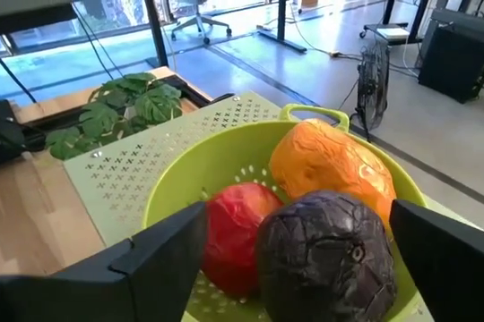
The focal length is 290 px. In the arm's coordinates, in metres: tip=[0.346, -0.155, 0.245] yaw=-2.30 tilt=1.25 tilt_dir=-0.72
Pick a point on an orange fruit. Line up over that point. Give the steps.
Orange fruit: pixel (335, 165)
Where the gripper would land: (304, 216)
Gap right in the image ≈ 0.021 m
Gap up in the image ≈ 0.050 m
Image right, in the arm's axes = (cos(yaw), sin(yaw)) = (cos(-2.30), sin(-2.30)) = (-0.666, -0.746)
Image up, in the arm's axes = (-sin(yaw), cos(yaw)) = (0.746, -0.666)
Move = gap right * image right + gap up * image up = 0.021 * (-0.666, -0.746) + 0.050 * (0.746, -0.666) = (0.023, -0.049) m
Target = tip + move = (0.346, -0.155) + (0.023, -0.049) = (0.369, -0.204) m
Distance to move = sqrt(0.023^2 + (-0.049)^2) = 0.054 m
Lined up before moving (within 0.02 m)? 0.054 >= 0.02, so no
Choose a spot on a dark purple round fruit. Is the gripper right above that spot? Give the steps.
Dark purple round fruit: pixel (325, 255)
Where the gripper would land: (304, 216)
Gap right in the image ≈ 0.007 m
Gap up in the image ≈ -0.015 m
Image right, in the arm's axes = (cos(yaw), sin(yaw)) = (cos(-2.30), sin(-2.30)) = (-0.666, -0.746)
Image up, in the arm's axes = (-sin(yaw), cos(yaw)) = (0.746, -0.666)
Move = gap right * image right + gap up * image up = 0.007 * (-0.666, -0.746) + (-0.015) * (0.746, -0.666) = (-0.016, 0.005) m
Target = tip + move = (0.346, -0.155) + (-0.016, 0.005) = (0.330, -0.150) m
Distance to move = sqrt((-0.016)^2 + 0.005^2) = 0.017 m
Lined up (within 0.02 m)? 0.017 < 0.02, so yes
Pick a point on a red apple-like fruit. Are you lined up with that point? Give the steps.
Red apple-like fruit: pixel (231, 237)
Where the gripper would land: (304, 216)
Gap right in the image ≈ -0.035 m
Gap up in the image ≈ 0.016 m, after correcting for the viewing angle (in raw pixels, the point is below the landing spot)
Image right, in the arm's axes = (cos(yaw), sin(yaw)) = (cos(-2.30), sin(-2.30)) = (-0.666, -0.746)
Image up, in the arm's axes = (-sin(yaw), cos(yaw)) = (0.746, -0.666)
Move = gap right * image right + gap up * image up = -0.035 * (-0.666, -0.746) + 0.016 * (0.746, -0.666) = (0.035, 0.015) m
Target = tip + move = (0.346, -0.155) + (0.035, 0.015) = (0.381, -0.140) m
Distance to move = sqrt(0.035^2 + 0.015^2) = 0.038 m
Lined up (within 0.02 m)? 0.038 >= 0.02, so no
